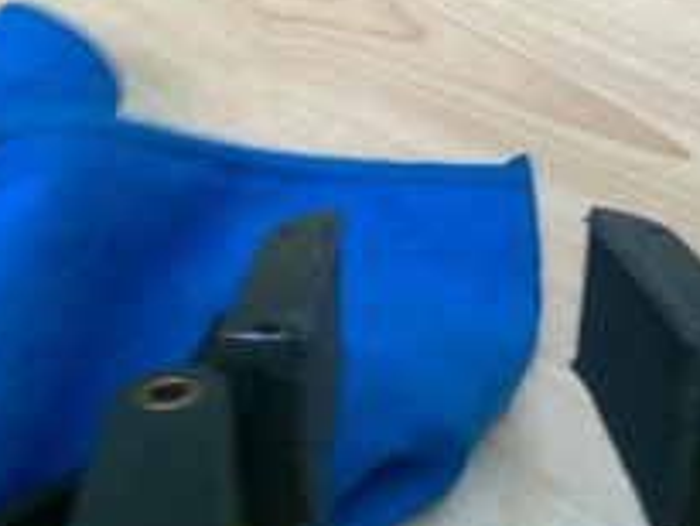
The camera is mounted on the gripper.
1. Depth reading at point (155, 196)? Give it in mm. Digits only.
152
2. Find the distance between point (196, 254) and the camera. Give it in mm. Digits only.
156
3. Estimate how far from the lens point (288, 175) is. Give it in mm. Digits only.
169
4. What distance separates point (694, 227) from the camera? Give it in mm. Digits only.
160
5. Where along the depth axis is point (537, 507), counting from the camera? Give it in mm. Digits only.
137
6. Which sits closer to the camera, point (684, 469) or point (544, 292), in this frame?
point (684, 469)
